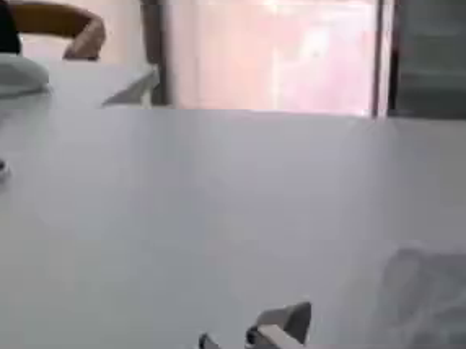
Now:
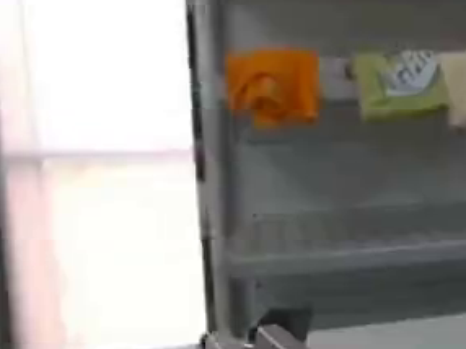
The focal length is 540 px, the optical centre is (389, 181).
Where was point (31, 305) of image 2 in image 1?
[186, 97]
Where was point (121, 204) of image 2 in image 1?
[272, 9]
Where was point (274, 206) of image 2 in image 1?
[428, 27]
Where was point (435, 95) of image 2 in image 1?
out of view
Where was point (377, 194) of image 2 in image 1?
out of view
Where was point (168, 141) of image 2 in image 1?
out of view
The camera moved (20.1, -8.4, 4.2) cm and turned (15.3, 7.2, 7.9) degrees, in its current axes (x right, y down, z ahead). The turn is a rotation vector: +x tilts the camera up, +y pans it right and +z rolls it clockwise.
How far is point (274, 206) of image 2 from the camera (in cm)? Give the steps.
In image 1: (428, 27)
Lens distortion: small
Without the rotation = (428, 27) rotated by (-15.3, -7.2, -7.9) degrees = (349, 176)
Shift in x = 349 - 274 = 75 px
Pixels from centre = 349 - 389 = -40 px
Depth = (focal length · move right - pixels from centre · move ahead) / shift = (540 · 20.1 - (-40) · 4.2) / 75 = (10854 - (-168)) / 75 = 11022 / 75 = 147.0 cm
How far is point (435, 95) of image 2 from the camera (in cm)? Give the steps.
In image 1: out of view, so can't triangulate
Depth by eye ≈ 114.2 cm
